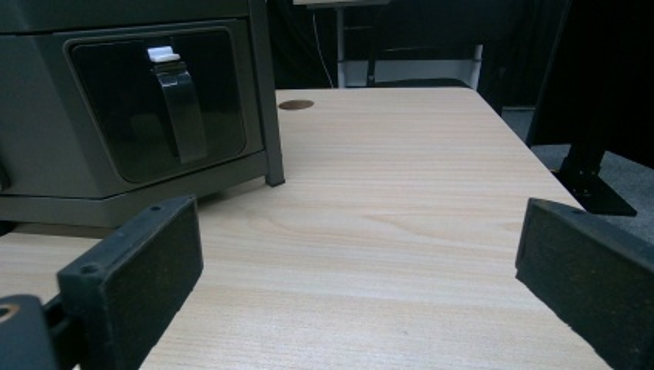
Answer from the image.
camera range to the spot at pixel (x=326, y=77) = 7.1 ft
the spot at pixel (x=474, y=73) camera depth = 6.0 ft
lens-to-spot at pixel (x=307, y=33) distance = 6.7 ft
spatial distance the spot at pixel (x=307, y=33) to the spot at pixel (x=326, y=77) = 0.9 ft
